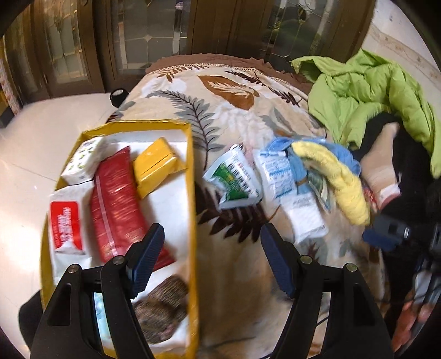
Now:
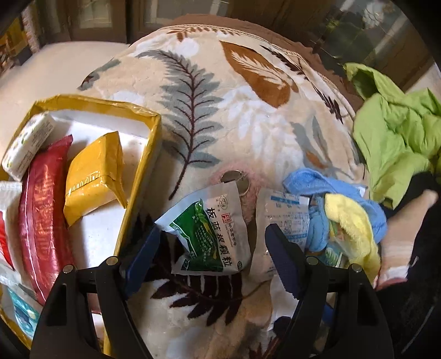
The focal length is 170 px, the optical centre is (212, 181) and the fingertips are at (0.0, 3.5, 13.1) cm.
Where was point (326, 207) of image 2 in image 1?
[294, 150]
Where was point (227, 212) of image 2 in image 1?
[240, 162]
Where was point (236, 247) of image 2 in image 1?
[251, 180]
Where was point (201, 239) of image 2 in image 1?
[230, 183]
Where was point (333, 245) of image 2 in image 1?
[312, 171]
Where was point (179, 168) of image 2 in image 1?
[203, 154]
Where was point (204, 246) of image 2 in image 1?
[233, 185]
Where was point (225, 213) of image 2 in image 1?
[239, 162]
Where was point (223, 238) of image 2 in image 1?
[242, 178]
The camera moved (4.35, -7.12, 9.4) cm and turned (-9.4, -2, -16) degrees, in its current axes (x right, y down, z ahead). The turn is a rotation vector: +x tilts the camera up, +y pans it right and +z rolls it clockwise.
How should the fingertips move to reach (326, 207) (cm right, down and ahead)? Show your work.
In image 1: (294, 150)
Lens distortion: too large to triangulate
Estimated depth ≈ 13.0 cm
Right of the camera ≈ 10.5 cm
Down from the camera ≈ 2.4 cm
Offset = (right, down, depth) - fingertips = (10.5, 2.4, 13.0) - (0.0, 3.5, 13.1) = (10.5, -1.1, -0.1) cm
Would the fingertips close on that exact spot? no
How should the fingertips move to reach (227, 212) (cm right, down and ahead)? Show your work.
In image 1: (240, 162)
Lens distortion: small
With the camera's turn undone = (240, 162) rotated by (9.4, 2, 16) degrees = (255, 143)
Shift in y = 143 - 212 = -69 px
Pixels from centre = 143 - 181 = -38 px
Depth = (focal length × move down - pixels from centre × move ahead) / shift = (170 × (-7.12) - (-38) × 9.4) / (-69) = (-1210.4 - (-357.2)) / (-69) = -853.2 / (-69) = 12.4 cm
Right of the camera = (x - centre x) × depth / focal length = (227 - 212) × 12.4 / 170 = 1.1 cm
Down from the camera = (y - centre y) × depth / focal length = (212 - 181) × 12.4 / 170 = 2.3 cm
Offset = (right, down, depth) - fingertips = (1.1, 2.3, 12.4) - (0.0, 3.5, 13.1) = (1.1, -1.2, -0.7) cm
Would the fingertips close on that exact spot? maybe
